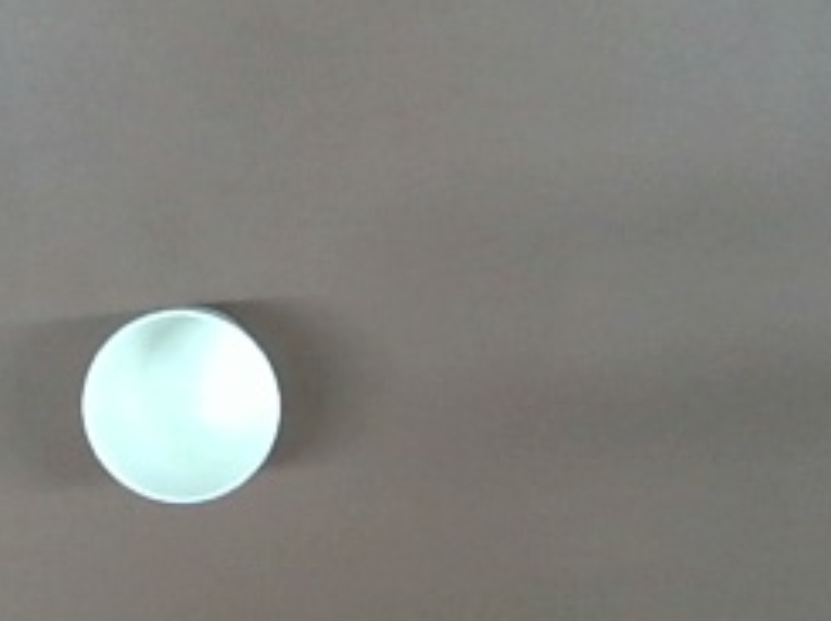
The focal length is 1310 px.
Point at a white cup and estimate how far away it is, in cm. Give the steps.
Location: (177, 389)
Edges: (82, 405), (278, 405)
Size in the image = 278 − 82 = 196 px
Real size ≈ 8.3 cm
Depth = focal length × real size ÷ size in the image = 1310 × 8.3 ÷ 196 = 55.5 cm
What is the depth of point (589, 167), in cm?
58.5
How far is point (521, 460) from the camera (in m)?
0.604
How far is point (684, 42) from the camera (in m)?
0.577
